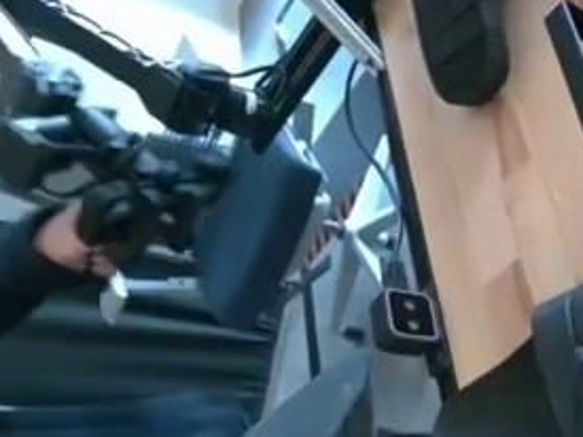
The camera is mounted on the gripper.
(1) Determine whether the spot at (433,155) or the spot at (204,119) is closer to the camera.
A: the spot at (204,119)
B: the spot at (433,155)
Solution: B
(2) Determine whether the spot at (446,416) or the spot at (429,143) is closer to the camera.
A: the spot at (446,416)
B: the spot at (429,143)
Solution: A
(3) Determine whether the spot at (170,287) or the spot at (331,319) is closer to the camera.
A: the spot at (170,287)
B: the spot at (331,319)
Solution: A
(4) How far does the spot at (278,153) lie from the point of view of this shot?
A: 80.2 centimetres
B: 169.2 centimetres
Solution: B
